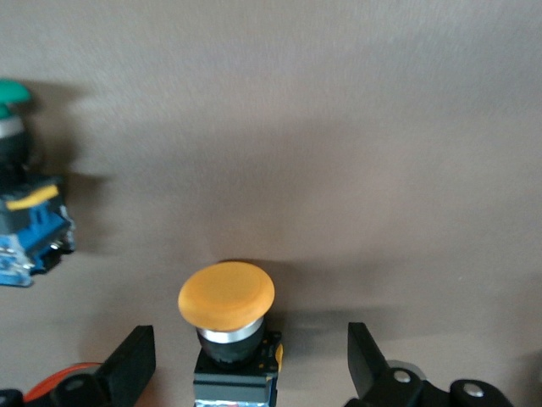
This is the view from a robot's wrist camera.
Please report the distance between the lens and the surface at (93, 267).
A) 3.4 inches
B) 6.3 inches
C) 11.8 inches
B
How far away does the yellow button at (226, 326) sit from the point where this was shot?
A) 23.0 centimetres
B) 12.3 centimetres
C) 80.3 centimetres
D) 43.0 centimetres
B
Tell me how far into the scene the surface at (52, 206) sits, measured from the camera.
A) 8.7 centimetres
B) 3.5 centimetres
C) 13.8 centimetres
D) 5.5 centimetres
C
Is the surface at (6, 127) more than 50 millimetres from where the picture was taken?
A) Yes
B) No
A
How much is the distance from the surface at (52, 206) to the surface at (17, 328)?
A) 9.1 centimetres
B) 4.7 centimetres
A
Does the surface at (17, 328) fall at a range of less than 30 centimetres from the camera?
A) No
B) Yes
B
